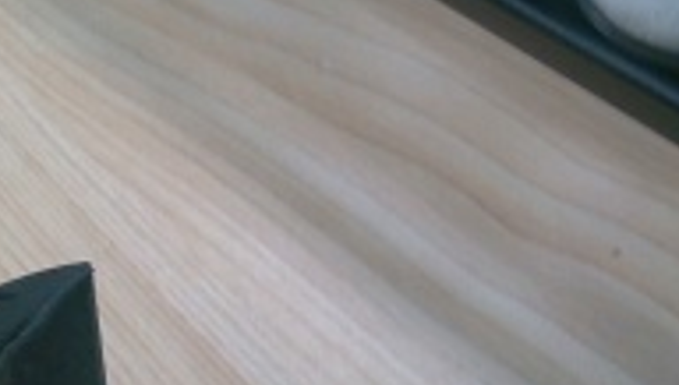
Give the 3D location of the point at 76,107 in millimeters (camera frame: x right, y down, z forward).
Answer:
(-66, -21, 200)

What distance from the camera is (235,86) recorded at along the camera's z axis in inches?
7.96

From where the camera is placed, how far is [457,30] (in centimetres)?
21.2

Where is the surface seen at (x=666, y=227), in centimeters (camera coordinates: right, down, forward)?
(7.5, 0.8, 17.3)

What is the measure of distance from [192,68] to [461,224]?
0.083 m

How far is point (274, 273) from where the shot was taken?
0.170 meters

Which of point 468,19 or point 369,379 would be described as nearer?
point 369,379

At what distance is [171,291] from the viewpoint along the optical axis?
168 millimetres

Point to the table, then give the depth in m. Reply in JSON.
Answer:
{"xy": [164, 256], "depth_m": 0.173}

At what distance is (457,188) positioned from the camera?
0.181 meters

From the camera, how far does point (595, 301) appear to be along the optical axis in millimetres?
163

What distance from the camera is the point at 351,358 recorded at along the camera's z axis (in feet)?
0.516

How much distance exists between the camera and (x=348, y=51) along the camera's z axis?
0.684 feet

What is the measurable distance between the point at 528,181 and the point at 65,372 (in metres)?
0.127

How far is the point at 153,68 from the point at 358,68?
2.12 inches

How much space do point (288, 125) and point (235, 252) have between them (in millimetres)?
38
